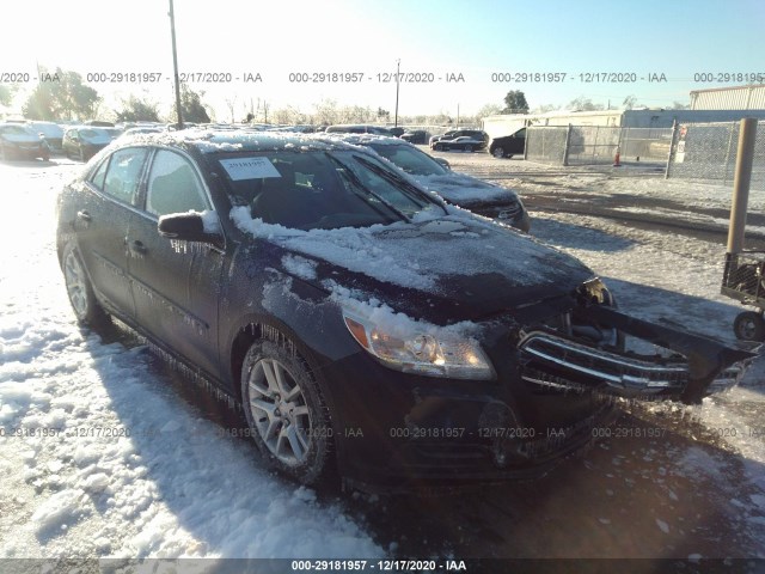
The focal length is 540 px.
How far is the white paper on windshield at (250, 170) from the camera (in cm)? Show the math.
Edges: (220, 160), (281, 176)
Actual size ≈ 38.8 cm
Apparent size = √((281 - 220)² + (176 - 160)²) = 63 px
Distance = focal length × actual size / apparent size = 540 × 38.8 / 63 = 332.6 cm
